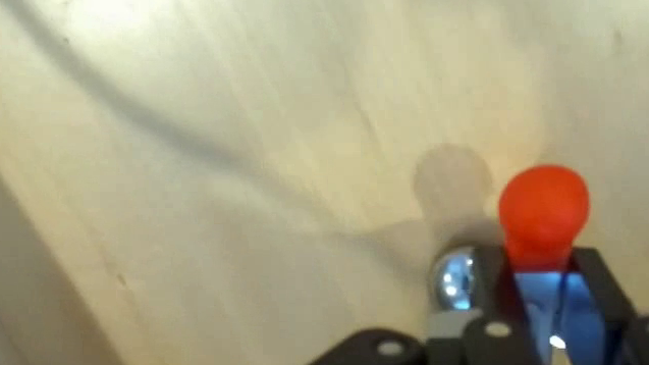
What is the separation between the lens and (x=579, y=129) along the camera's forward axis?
18.4 cm

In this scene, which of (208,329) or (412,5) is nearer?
(412,5)

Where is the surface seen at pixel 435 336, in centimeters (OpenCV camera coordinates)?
(2.0, 2.8, 13.2)

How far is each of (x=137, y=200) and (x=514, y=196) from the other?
0.322 feet

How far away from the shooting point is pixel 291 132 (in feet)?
0.625

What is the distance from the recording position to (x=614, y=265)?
193 millimetres

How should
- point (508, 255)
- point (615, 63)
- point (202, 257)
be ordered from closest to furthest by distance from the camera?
1. point (508, 255)
2. point (615, 63)
3. point (202, 257)

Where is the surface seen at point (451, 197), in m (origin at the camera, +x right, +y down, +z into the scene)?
(0.033, 0.004, 0.192)

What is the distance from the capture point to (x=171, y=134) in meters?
0.193

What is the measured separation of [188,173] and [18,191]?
0.144ft

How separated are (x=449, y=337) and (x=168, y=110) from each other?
97 millimetres

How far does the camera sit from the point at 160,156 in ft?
0.640

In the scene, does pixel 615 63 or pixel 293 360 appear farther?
pixel 293 360

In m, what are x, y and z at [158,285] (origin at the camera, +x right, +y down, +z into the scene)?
(-0.044, 0.028, 0.205)

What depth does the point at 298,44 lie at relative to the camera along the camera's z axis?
185 mm

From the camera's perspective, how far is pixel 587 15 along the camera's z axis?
177 mm

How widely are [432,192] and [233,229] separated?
0.053 metres

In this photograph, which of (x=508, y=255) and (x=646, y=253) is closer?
(x=508, y=255)

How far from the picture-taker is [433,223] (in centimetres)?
19.4

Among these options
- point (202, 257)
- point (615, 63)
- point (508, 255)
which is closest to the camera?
point (508, 255)

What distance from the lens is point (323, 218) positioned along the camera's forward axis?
0.196 meters

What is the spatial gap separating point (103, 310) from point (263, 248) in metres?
0.047

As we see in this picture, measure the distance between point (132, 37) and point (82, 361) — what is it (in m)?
0.090
